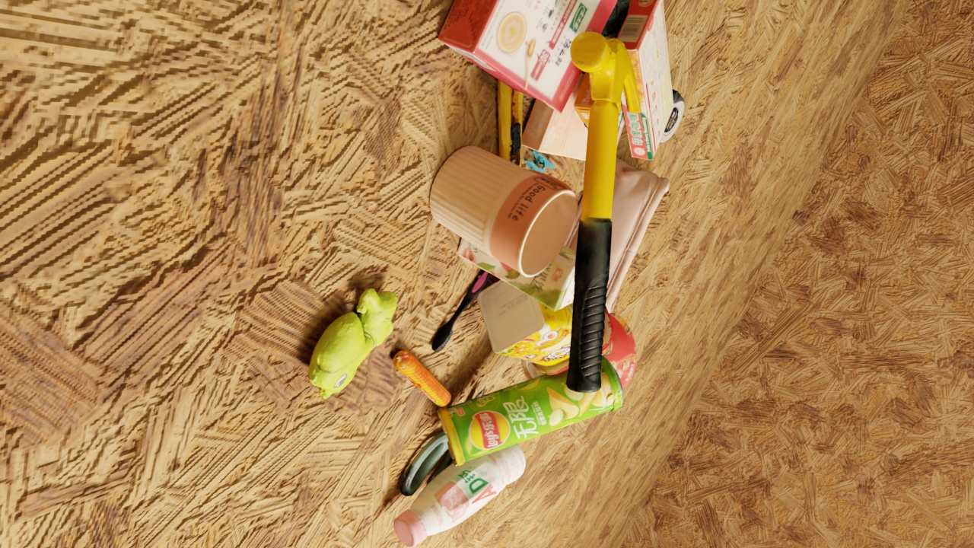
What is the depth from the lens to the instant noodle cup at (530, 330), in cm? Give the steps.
Opposite edges: (477, 301), (571, 328)
Actual size across the line of sight: about 11.0 cm
Apparent size = sqrt((571 - 477)^2 + (328 - 301)^2) = 98 px
Focal length: about 700 px
Distance from the camera = focal length * actual size / apparent size = 700 * 11.0 / 98 = 78.6 cm
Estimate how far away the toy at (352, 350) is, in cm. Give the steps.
Opposite edges: (393, 291), (314, 386)
Actual size across the line of sight: about 10.6 cm
Apparent size = sqrt((393 - 314)^2 + (386 - 291)^2) = 124 px
Distance from the camera = focal length * actual size / apparent size = 700 * 10.6 / 124 = 59.8 cm
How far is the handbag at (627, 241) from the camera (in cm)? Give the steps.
Opposite edges: (623, 161), (610, 312)
Actual size across the line of sight: about 21.0 cm
Apparent size = sqrt((623 - 610)^2 + (312 - 161)^2) = 152 px
Distance from the camera = focal length * actual size / apparent size = 700 * 21.0 / 152 = 96.7 cm
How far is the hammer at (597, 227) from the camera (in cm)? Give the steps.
Opposite edges: (602, 36), (597, 390)
Actual size across the line of sight: about 30.6 cm
Apparent size = sqrt((602 - 597)^2 + (390 - 36)^2) = 354 px
Distance from the camera = focal length * actual size / apparent size = 700 * 30.6 / 354 = 60.5 cm
